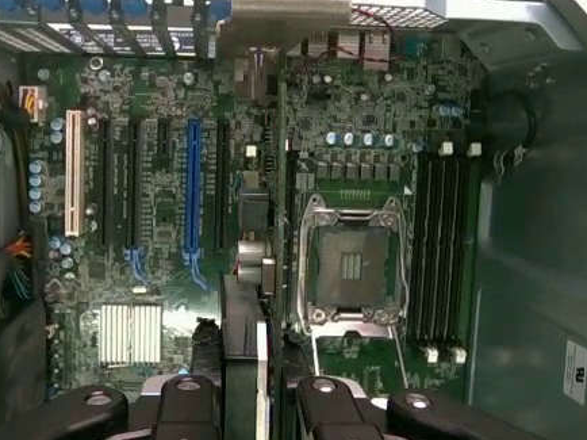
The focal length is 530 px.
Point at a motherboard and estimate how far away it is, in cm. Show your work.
Position in the image: (325, 164)
Edge pixels: (30, 213), (474, 213)
Apparent size = 474 - 30 = 444 px
Real size ≈ 31.5 cm
Distance = focal length · real size / apparent size = 530 · 31.5 / 444 = 37.6 cm
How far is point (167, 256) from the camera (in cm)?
37.7
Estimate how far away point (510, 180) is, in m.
0.35
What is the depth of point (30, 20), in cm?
26.0
